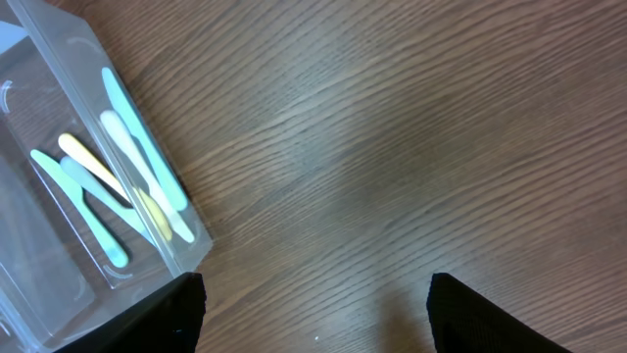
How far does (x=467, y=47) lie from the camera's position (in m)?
0.310

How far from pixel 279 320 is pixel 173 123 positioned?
0.883 feet

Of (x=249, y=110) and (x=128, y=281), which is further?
(x=128, y=281)

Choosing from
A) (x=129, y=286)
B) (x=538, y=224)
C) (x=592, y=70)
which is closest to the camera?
(x=592, y=70)

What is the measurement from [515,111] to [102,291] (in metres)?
0.534

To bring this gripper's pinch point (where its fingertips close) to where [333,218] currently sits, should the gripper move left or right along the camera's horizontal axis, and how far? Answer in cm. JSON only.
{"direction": "right", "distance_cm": 2.6}

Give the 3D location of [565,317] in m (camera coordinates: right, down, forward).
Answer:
(0.287, 0.160, 0.354)

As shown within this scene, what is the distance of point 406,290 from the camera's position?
1.209ft

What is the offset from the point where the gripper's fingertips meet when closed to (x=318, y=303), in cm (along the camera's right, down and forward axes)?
(1.0, 12.1, 29.0)

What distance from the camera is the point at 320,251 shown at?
0.371 m

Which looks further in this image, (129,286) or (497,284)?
(129,286)

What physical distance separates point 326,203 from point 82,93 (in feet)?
0.838

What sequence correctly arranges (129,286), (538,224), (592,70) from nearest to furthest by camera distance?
1. (592,70)
2. (538,224)
3. (129,286)

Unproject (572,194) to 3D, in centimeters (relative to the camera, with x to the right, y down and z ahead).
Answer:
(27.2, 2.0, 32.7)

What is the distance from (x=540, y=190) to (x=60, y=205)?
558 millimetres

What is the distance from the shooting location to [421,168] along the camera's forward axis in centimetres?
33.8

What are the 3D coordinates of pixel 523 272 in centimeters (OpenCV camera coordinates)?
(23.6, 10.7, 34.9)

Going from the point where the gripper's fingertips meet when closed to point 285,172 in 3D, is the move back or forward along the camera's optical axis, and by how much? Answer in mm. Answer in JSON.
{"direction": "forward", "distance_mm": 261}

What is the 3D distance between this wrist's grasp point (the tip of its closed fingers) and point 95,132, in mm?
266

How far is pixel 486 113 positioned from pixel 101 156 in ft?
1.411

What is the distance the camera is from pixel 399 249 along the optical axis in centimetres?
36.0

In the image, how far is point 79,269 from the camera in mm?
410

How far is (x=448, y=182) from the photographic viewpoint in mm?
338

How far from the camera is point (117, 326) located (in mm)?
62

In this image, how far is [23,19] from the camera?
255 mm

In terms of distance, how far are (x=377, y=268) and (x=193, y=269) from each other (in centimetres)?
20.2

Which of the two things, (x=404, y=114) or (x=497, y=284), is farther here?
(x=497, y=284)
